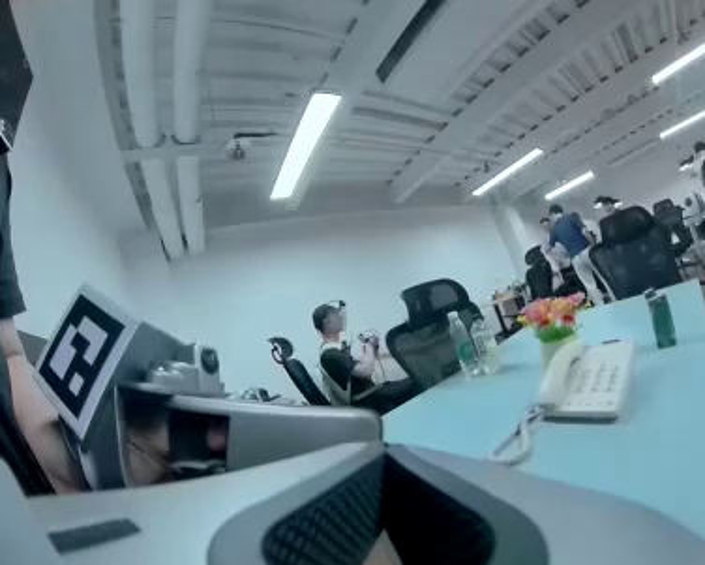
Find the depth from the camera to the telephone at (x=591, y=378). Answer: roughly 0.39m
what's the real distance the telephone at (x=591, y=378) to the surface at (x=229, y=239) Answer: roughly 3.31m
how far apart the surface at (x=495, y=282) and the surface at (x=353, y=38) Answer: roughly 3.83m
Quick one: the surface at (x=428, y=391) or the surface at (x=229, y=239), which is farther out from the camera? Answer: the surface at (x=229, y=239)
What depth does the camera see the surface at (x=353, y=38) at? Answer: roughly 1.65m
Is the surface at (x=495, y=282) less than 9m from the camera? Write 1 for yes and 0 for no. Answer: 1
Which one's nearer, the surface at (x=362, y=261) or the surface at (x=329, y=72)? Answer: the surface at (x=329, y=72)
